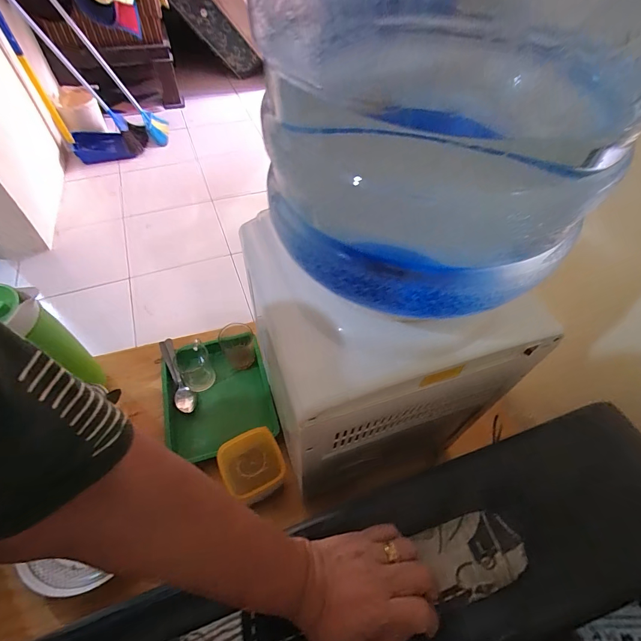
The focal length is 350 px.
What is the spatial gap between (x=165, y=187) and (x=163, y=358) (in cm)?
114.5

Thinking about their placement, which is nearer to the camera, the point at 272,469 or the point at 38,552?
the point at 38,552

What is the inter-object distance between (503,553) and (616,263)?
0.38 metres

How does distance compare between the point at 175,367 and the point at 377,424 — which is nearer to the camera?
the point at 377,424

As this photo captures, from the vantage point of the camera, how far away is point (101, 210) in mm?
1616

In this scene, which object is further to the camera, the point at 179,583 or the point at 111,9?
the point at 111,9

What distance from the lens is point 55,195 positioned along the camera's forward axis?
4.823 feet

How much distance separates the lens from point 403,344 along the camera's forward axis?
33.2cm

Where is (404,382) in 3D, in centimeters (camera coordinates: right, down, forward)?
(7.9, 5.8, 32.5)

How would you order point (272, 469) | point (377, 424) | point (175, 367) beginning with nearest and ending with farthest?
point (377, 424) < point (272, 469) < point (175, 367)

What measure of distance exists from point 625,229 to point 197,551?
56.2 centimetres

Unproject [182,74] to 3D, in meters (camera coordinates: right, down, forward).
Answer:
(-0.694, -1.232, 1.737)

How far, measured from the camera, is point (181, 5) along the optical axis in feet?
5.34

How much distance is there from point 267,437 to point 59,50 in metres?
1.80

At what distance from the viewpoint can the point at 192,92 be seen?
185.5 centimetres

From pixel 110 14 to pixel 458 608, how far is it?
2.03m

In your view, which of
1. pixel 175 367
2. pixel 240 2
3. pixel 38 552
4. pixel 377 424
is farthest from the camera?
pixel 240 2

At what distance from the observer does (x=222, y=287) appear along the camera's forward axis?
127.8cm

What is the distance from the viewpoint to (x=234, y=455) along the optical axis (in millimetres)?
564

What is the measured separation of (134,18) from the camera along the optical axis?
1.45 metres

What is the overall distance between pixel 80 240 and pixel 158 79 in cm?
94.0

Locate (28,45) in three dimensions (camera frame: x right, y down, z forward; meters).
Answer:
(-1.137, -1.069, 1.349)

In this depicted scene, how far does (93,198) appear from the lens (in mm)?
1594
